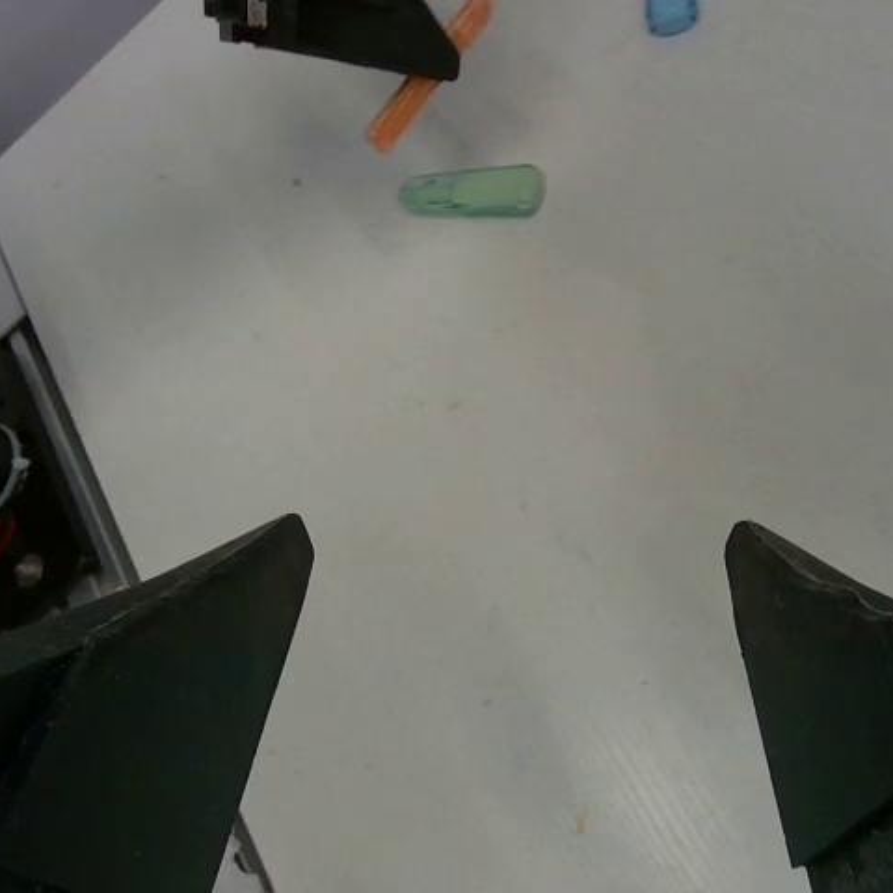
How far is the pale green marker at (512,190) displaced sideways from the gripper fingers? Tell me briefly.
Roughly 0.6 in to the left.
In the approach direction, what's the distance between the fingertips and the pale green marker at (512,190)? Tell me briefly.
Around 11.0 in to go.
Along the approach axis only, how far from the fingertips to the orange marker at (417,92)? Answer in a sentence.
I'd say 10.5 in.
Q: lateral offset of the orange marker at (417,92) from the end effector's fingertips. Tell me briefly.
2.2 in to the left, more or less.
